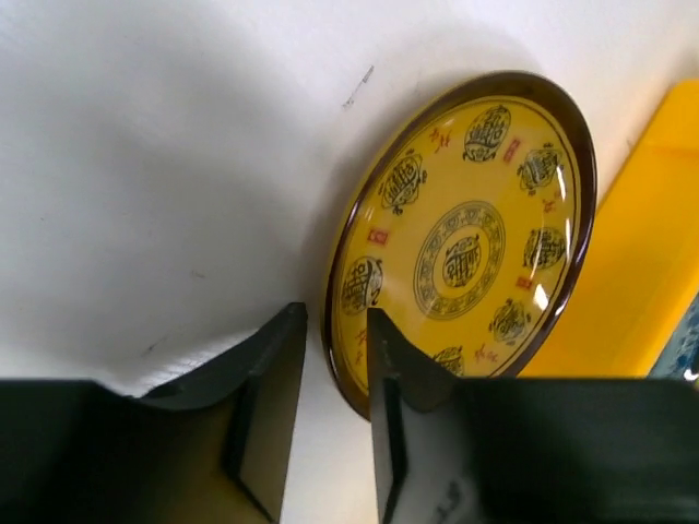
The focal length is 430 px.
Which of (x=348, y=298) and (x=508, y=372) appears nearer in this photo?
(x=348, y=298)

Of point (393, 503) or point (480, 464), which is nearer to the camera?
point (480, 464)

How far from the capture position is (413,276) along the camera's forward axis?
172 millimetres

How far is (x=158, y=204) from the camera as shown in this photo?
11.3 centimetres

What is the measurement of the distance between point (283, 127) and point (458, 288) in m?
0.107

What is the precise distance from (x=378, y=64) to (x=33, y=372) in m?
0.131

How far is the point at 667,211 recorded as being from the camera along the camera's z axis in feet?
0.692

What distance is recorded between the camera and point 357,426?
190mm

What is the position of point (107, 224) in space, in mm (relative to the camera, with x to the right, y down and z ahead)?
(-61, -11, 108)

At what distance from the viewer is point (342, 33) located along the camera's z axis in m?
0.124

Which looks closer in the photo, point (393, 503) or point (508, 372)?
point (393, 503)

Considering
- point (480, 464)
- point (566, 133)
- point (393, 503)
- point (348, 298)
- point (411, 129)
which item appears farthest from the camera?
point (566, 133)

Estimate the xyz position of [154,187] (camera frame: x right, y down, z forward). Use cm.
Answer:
(-5.1, -2.1, 11.1)

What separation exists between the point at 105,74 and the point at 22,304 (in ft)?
0.193

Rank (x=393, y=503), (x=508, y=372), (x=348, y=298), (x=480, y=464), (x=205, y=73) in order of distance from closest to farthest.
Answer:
(x=480, y=464) < (x=393, y=503) < (x=205, y=73) < (x=348, y=298) < (x=508, y=372)

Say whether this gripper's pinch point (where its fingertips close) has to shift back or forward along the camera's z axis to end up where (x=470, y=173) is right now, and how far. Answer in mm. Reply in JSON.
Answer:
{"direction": "forward", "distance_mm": 20}

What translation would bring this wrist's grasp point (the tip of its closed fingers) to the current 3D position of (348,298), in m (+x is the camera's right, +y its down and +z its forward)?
(0.006, -0.005, 0.005)

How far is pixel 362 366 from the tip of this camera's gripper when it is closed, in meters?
0.032

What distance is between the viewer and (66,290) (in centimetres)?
10.8

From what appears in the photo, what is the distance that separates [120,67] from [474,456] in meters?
0.109

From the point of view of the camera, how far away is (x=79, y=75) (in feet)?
0.311

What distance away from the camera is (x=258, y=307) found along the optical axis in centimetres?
14.1

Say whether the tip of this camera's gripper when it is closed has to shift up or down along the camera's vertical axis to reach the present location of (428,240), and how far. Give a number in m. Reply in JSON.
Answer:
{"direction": "up", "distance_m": 0.027}

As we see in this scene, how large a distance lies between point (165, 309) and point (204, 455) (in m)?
0.079

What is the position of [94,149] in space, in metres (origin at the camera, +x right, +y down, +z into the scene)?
(-0.061, -0.028, 0.101)

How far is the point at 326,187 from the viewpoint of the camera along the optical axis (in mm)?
139

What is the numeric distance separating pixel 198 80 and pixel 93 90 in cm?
2.4
